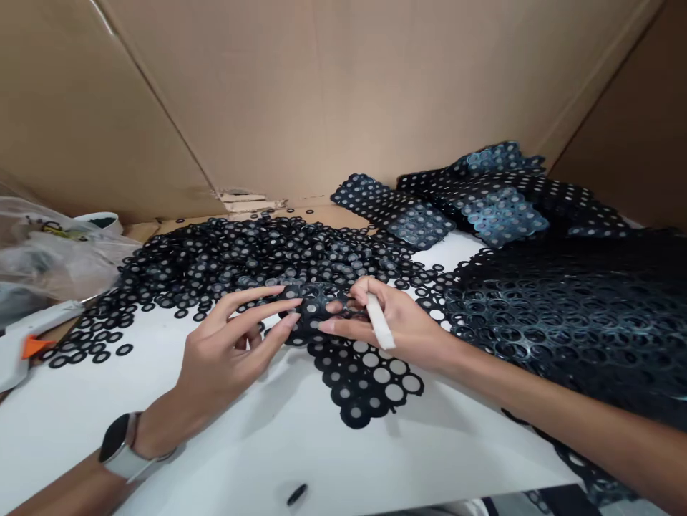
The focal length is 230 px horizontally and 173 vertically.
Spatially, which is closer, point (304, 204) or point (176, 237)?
point (176, 237)

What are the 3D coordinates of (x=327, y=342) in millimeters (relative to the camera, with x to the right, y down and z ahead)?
(-21, 144, 298)

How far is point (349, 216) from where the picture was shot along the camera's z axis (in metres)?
0.520

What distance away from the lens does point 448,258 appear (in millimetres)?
418

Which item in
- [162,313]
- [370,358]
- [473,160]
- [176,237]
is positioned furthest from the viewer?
[473,160]

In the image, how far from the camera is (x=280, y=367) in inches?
10.78

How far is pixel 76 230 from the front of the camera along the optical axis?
387 mm

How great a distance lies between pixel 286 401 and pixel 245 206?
53.0 centimetres

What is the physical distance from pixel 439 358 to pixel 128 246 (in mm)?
553

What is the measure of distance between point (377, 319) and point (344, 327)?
0.113 feet

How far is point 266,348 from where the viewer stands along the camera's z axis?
0.215 m

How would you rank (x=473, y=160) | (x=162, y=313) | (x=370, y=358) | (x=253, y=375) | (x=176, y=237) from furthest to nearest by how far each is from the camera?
(x=473, y=160) → (x=176, y=237) → (x=162, y=313) → (x=370, y=358) → (x=253, y=375)

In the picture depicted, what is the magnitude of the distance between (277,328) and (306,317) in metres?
0.035

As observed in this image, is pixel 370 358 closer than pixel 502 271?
Yes

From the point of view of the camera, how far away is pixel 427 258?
0.416 meters

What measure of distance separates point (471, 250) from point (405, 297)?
0.878 feet

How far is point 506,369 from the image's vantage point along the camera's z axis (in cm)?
20.0

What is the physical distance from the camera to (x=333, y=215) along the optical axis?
0.520 metres

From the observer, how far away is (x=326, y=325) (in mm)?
240

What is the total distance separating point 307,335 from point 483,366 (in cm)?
16.4

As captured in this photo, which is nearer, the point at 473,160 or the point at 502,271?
the point at 502,271

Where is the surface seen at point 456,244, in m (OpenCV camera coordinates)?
(0.212, -0.033, 0.445)

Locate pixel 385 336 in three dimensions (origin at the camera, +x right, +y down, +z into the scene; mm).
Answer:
(35, 88, 199)
